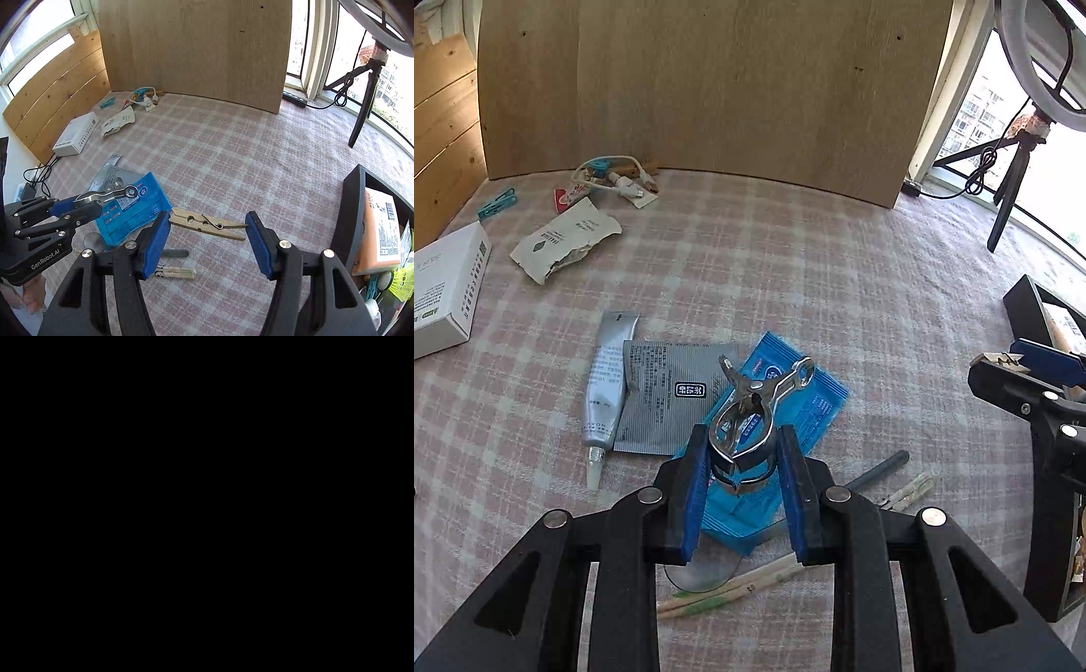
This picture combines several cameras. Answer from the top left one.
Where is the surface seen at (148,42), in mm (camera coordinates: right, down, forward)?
(-139, -306, 266)

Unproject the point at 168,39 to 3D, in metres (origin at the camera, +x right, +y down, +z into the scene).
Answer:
(-0.085, -0.284, 0.247)

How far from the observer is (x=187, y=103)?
1.050 ft

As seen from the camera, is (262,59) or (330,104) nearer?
(262,59)

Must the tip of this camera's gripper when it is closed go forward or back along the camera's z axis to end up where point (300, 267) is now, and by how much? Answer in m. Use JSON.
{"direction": "back", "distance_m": 0.075}

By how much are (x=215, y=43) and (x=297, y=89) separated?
22.9cm

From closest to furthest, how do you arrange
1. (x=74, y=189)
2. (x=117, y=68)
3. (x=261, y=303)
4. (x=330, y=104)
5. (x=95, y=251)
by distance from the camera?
(x=261, y=303) < (x=95, y=251) < (x=74, y=189) < (x=330, y=104) < (x=117, y=68)

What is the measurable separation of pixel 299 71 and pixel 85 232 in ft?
1.876

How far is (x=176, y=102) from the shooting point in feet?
1.079

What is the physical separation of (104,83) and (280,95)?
56.1 cm

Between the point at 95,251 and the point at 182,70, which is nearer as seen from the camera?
the point at 95,251

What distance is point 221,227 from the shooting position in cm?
11.0

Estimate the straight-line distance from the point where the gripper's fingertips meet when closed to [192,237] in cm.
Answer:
6.9

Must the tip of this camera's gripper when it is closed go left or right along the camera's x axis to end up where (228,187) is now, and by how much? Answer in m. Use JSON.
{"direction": "right", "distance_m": 0.027}

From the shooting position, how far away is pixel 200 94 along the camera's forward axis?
1.057 feet

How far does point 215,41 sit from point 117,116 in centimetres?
27.5

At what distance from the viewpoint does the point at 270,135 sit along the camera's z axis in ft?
0.812

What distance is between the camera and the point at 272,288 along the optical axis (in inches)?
5.29

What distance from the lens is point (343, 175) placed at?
191 mm

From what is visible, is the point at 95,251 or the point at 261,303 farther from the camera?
the point at 95,251

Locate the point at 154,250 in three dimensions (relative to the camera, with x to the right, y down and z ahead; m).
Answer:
(-0.030, 0.044, 0.078)

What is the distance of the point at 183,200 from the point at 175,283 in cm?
10.9

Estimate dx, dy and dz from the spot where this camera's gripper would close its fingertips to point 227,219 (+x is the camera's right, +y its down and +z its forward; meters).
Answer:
(0.023, 0.021, 0.057)

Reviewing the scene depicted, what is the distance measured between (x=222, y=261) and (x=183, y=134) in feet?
0.683

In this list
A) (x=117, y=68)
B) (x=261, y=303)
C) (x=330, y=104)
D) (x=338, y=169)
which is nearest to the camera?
(x=261, y=303)

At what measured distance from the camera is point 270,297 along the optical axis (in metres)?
0.128

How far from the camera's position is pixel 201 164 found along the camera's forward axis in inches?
9.16
